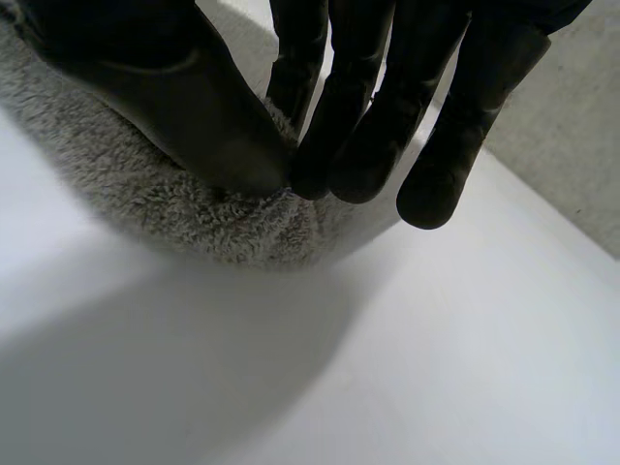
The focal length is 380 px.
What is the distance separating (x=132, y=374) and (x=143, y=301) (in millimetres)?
25

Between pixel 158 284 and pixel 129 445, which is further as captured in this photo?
pixel 158 284

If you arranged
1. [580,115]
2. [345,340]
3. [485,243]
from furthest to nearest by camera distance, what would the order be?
[580,115] → [485,243] → [345,340]

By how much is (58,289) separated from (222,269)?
55mm

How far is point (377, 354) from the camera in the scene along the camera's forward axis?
16.0 centimetres

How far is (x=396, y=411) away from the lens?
0.472 feet

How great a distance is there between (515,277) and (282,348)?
225 millimetres

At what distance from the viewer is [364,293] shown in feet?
0.601

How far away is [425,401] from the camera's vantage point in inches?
6.09

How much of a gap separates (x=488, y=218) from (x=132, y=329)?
0.334 meters

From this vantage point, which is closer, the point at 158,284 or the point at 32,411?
the point at 32,411

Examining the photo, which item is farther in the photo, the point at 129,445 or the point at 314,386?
the point at 314,386

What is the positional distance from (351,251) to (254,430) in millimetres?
105

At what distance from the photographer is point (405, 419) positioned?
14.3 cm

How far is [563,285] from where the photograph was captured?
0.335 m

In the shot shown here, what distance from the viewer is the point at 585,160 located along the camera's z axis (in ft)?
1.739

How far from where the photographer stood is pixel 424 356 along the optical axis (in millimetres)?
173

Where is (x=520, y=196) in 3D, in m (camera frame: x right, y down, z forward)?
(0.284, -0.044, 0.504)

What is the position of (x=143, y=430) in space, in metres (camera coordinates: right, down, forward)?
(-0.044, 0.055, 0.103)

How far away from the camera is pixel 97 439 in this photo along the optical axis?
0.097m

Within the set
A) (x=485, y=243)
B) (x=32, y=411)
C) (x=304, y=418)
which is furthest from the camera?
(x=485, y=243)

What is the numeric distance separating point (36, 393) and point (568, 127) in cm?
64.3

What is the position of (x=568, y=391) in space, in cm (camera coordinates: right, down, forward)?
(14.8, 9.2, 21.4)
